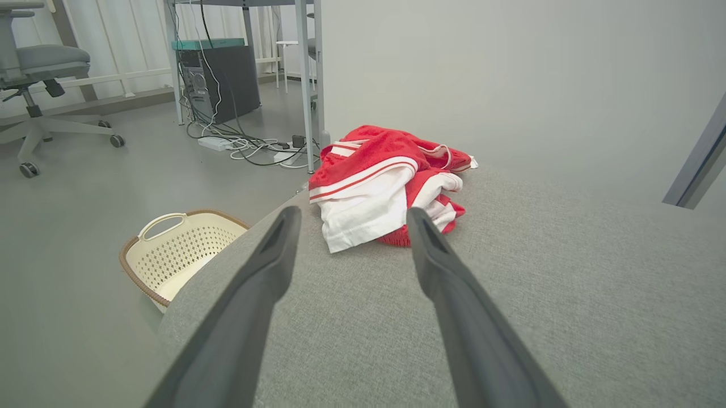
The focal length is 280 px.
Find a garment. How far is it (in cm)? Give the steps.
Pixel: (382, 174)
Opposite edges: (310, 193), (458, 177)
Span in pixels = sqrt((458 - 310)^2 + (193 - 177)^2) = 149 px
True span: about 17.2 cm
Depth = focal length * true span / span in pixels = 280 * 17.2 / 149 = 32.3 cm
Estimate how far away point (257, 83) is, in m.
2.08
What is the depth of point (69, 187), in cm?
122.0
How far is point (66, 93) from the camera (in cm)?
207.5
